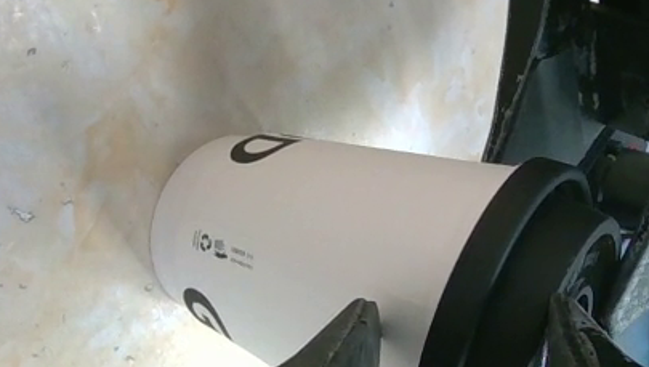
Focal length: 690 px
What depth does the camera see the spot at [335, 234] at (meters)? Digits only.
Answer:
0.164
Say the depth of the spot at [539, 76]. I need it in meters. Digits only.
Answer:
0.212
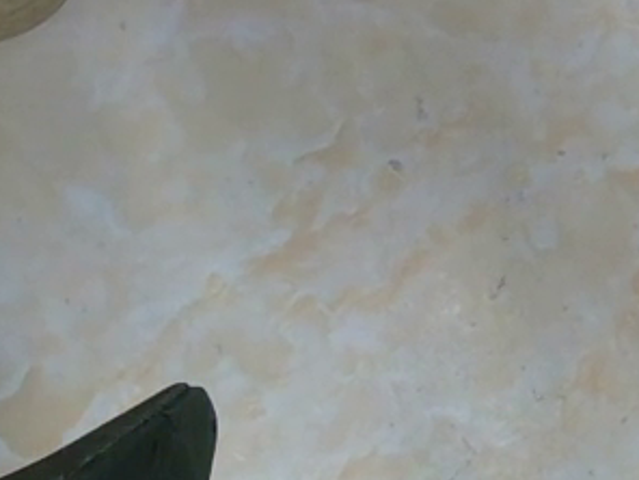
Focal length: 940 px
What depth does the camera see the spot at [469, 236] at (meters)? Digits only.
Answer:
0.396
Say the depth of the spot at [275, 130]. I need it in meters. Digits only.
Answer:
0.377
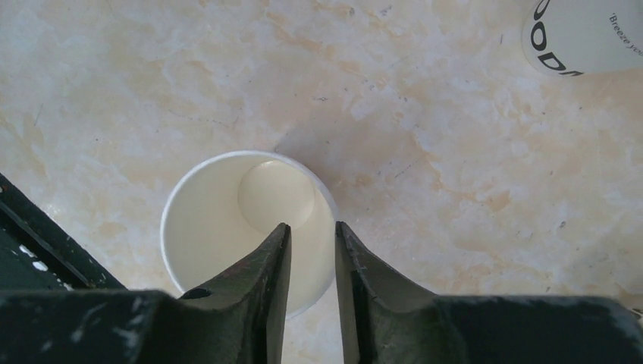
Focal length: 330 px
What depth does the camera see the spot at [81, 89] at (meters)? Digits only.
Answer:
0.258
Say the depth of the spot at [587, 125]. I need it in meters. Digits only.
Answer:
0.257
